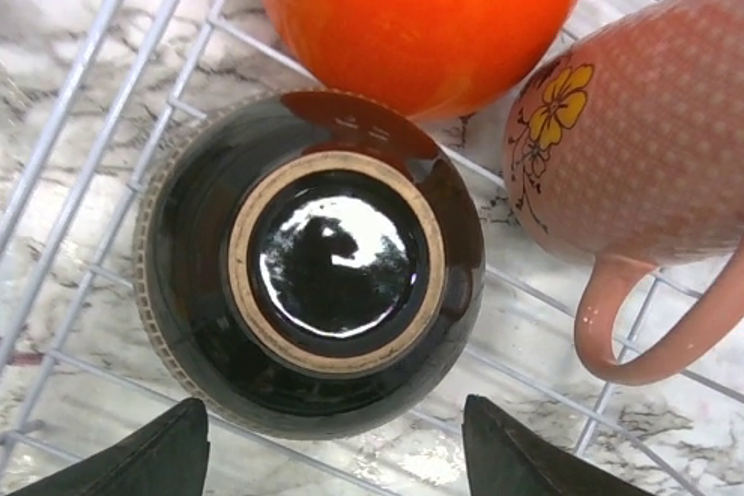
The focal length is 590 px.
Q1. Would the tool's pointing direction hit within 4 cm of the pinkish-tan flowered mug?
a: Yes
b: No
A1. b

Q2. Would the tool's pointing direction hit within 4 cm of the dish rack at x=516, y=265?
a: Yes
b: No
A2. b

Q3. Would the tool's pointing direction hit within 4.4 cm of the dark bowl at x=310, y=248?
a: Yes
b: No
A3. a

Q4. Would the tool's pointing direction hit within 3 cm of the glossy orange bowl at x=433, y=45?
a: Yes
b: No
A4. b

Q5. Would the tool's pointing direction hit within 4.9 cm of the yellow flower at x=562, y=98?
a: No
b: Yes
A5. a

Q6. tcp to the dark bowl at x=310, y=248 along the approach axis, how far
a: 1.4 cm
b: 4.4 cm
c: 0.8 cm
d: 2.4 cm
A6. d

